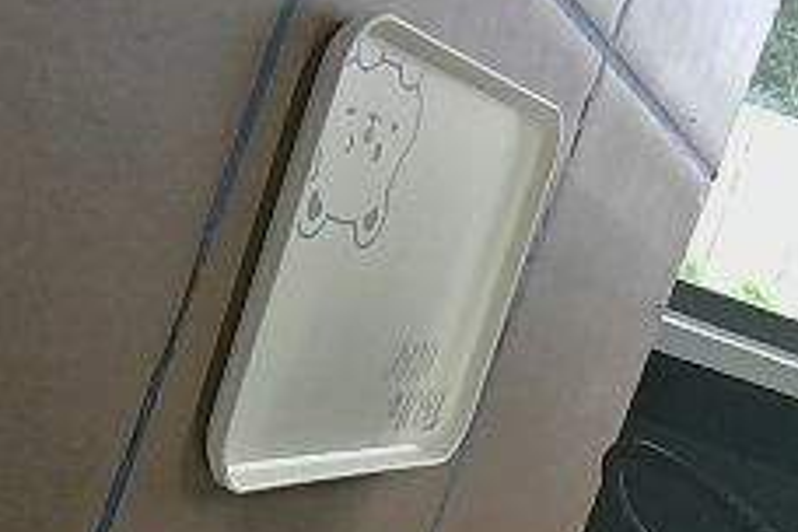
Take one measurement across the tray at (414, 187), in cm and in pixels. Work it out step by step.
Actual span ≈ 22.3 cm
Edge pixels: (322, 478), (458, 55)
Apparent span = sqrt((458 - 322)^2 + (478 - 55)^2) = 444 px
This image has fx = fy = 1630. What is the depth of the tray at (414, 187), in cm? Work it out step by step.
Depth = focal length * actual span / apparent span = 1630 * 22.3 / 444 = 81.9 cm
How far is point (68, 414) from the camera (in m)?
0.601
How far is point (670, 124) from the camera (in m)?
1.219
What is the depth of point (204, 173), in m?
0.630
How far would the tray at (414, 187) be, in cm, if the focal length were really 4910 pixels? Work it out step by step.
Depth = focal length * actual span / apparent span = 4910 * 22.3 / 444 = 246.6 cm
